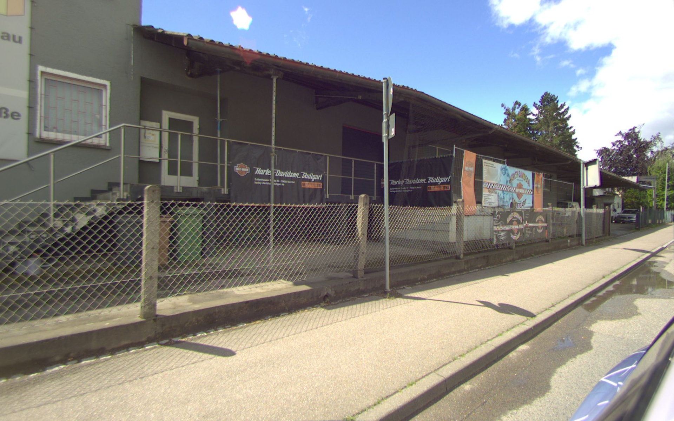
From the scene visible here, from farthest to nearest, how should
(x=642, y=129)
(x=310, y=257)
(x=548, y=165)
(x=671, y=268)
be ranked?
(x=642, y=129) > (x=548, y=165) > (x=671, y=268) > (x=310, y=257)

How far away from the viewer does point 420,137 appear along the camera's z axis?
15.5 meters

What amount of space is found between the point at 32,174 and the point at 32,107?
1261 millimetres

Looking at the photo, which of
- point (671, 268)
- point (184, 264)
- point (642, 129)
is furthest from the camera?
point (642, 129)

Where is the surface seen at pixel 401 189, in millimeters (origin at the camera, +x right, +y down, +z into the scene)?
(1977, -460, 10060)

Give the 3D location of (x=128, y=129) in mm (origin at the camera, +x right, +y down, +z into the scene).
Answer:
(-4610, -1684, 7886)

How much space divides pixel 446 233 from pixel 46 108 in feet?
31.6

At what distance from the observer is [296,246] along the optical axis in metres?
9.38

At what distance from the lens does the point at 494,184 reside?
36.2 ft

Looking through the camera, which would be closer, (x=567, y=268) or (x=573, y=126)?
(x=567, y=268)

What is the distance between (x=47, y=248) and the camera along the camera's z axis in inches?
274

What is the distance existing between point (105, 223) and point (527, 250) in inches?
407

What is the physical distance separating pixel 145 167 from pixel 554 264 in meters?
10.4

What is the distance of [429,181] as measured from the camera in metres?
9.84

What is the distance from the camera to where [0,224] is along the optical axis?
650 cm

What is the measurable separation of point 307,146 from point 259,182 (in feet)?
11.2

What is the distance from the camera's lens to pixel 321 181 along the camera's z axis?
954cm

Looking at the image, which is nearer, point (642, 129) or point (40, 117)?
point (40, 117)

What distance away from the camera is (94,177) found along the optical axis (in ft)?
24.6

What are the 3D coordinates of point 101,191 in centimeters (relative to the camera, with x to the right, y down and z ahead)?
(-500, -31, 754)

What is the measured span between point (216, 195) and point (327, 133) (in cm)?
530

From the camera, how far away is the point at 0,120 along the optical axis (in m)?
6.50

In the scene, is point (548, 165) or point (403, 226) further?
point (548, 165)
